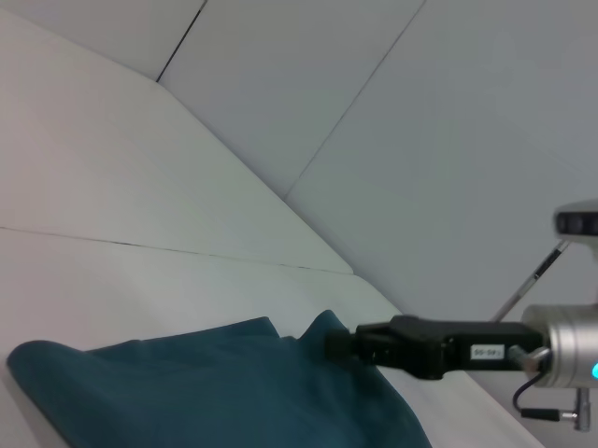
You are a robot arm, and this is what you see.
What's the distance to the shirt at 206,393 from the camera position? Measure in centimetres. Answer in JSON. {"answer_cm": 36.3}
What's the distance from my viewpoint to pixel 85,375? Measure in centimetres. Answer in JSON. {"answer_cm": 29.9}
So how far away from us is pixel 106,166 in this picture? Measure in centimetres. Answer in JSON. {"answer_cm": 59.2}
Is the gap between the camera and pixel 14,291 smaller than 20cm? Answer in JSON. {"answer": false}
Give me the depth of pixel 163,283. Measure in centimetres. Answer in JSON. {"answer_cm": 45.3}
